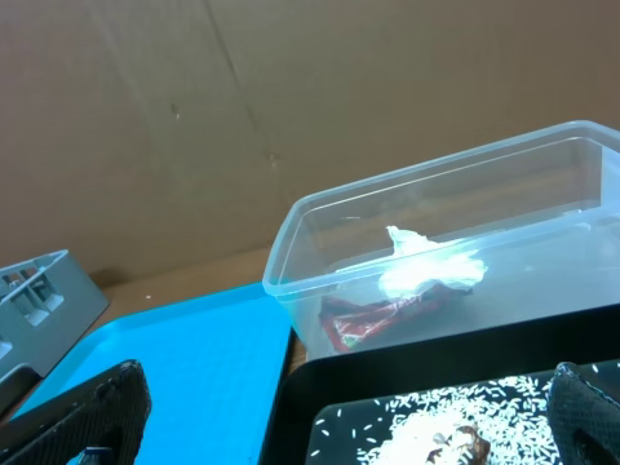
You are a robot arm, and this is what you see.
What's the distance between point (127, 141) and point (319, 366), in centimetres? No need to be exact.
About 47 cm.
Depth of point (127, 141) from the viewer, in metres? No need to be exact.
About 0.63 m.
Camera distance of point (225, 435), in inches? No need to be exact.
About 14 in.
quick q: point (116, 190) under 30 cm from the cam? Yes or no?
No.
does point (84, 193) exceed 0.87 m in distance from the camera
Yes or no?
No.
